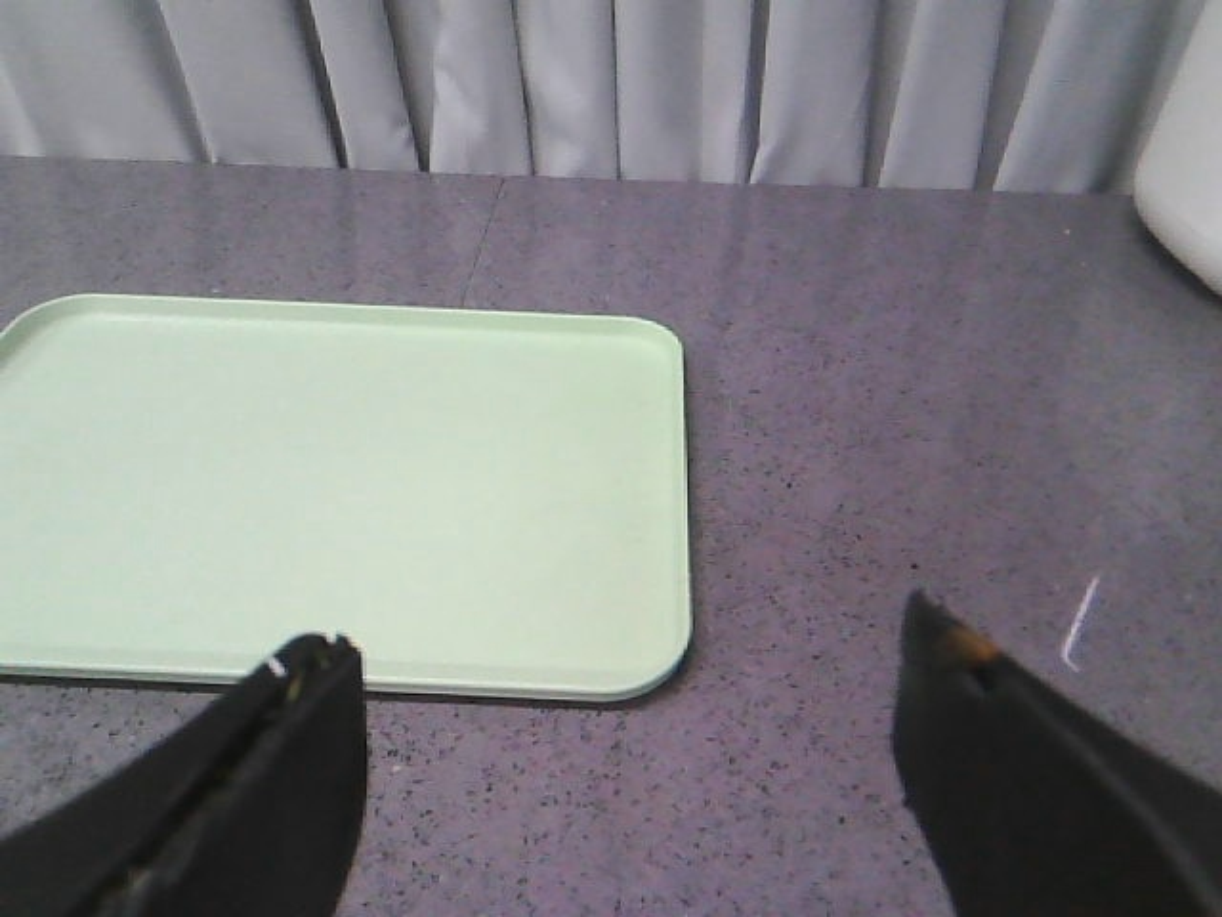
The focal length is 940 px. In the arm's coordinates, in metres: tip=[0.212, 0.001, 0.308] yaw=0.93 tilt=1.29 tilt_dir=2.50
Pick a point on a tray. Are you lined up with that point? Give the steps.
Tray: at (447, 488)
Spot straight below the gripper: below the image
Gap right in the image ≈ -0.081 m
Gap up in the image ≈ 0.265 m
Image right, in the arm's axes = (cos(yaw), sin(yaw)) = (cos(0.93), sin(0.93)) = (0.598, 0.802)
Image up, in the arm's axes = (-sin(yaw), cos(yaw)) = (-0.802, 0.598)
Move = gap right × image right + gap up × image up = -0.081 × (0.598, 0.802) + 0.265 × (-0.802, 0.598) = (-0.261, 0.094) m
Target = tip + move = (0.212, 0.001) + (-0.261, 0.094) = (-0.049, 0.095) m
Distance to move = √((-0.261)² + 0.094²) = 0.277 m
Lined up (within 0.02 m)? 0.277 ≥ 0.02, so no
